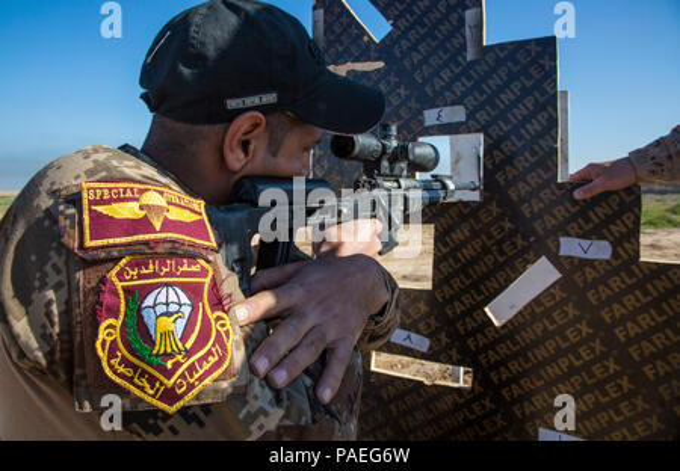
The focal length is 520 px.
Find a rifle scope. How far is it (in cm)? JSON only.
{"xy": [386, 150], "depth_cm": 87.7}
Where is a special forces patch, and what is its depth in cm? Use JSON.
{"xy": [163, 329], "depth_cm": 34.8}
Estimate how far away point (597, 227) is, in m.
0.786
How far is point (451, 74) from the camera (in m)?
0.885
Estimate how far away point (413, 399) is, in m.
0.958
